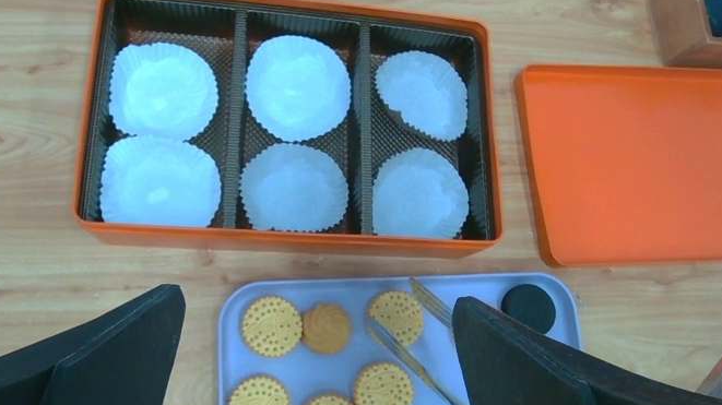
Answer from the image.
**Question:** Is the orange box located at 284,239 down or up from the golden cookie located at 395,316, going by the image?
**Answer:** up

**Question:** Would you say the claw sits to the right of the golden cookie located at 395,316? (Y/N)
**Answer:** N.

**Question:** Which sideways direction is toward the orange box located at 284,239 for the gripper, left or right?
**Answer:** left

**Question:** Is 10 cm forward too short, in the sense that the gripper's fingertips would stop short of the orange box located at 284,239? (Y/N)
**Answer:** Y.

